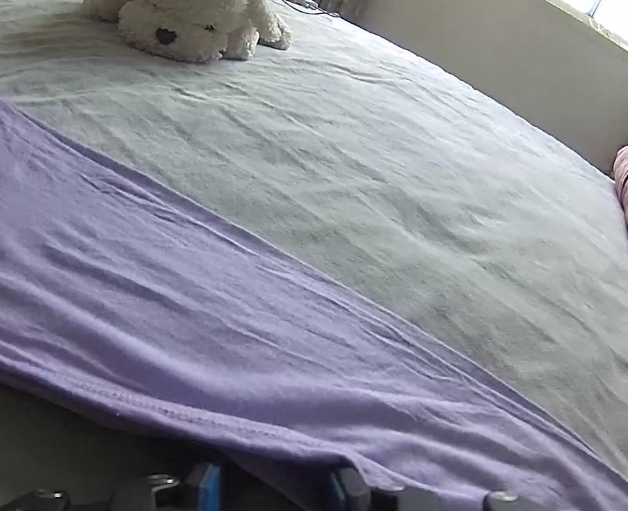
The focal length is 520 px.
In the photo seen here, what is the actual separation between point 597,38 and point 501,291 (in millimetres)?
2258

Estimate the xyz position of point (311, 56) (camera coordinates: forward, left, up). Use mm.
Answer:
(726, 0, 294)

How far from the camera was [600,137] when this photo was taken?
2.042 m

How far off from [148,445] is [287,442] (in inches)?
1.62

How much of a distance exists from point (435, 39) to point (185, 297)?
2.485 metres

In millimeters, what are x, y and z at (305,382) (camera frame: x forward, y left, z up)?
(184, 3, -46)

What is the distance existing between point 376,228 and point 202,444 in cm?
21.8

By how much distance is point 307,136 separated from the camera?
41.6 cm

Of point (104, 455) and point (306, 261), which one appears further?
point (306, 261)

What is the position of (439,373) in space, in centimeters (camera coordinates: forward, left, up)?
(22.6, -5.8, -5.2)

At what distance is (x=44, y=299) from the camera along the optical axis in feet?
0.532

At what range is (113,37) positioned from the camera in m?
0.482

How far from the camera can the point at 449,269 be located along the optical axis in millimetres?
322

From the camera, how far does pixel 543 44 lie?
2.094m

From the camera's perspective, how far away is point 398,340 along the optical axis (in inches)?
9.13

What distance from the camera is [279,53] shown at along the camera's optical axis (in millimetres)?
675

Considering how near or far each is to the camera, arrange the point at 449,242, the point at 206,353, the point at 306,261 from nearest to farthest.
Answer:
the point at 206,353, the point at 306,261, the point at 449,242

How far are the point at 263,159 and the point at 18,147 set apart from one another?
165mm

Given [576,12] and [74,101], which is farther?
[576,12]

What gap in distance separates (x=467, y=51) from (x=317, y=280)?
238.3 centimetres

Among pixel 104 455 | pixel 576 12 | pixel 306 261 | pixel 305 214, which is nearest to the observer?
pixel 104 455

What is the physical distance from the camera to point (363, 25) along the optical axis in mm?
2472

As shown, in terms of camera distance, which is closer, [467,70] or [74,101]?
[74,101]
